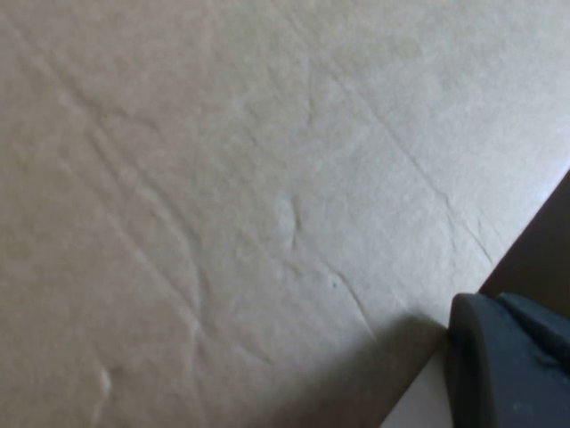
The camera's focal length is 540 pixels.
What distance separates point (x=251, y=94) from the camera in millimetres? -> 81
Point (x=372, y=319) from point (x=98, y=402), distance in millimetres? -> 40
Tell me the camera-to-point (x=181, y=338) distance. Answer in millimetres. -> 69
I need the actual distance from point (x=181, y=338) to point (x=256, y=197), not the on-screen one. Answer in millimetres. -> 22
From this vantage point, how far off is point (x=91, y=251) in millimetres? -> 68
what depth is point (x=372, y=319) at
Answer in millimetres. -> 81
